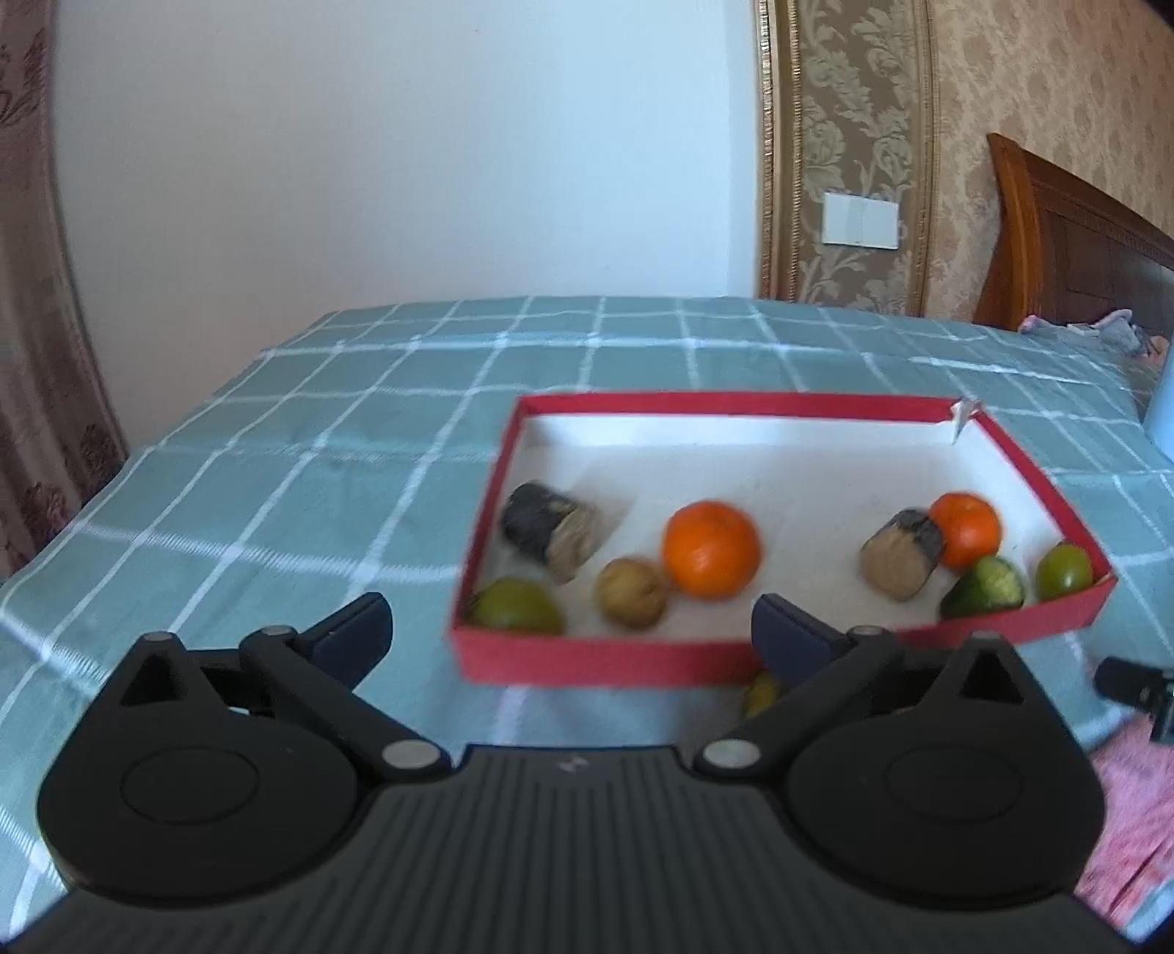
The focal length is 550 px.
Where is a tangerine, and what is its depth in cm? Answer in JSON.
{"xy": [711, 547], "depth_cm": 20.5}
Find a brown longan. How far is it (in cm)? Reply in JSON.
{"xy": [631, 591], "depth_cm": 20.1}
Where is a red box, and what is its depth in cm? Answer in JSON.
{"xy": [602, 664], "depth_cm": 17.7}
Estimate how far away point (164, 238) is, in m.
0.657
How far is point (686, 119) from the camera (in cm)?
73.1
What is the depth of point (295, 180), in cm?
67.6
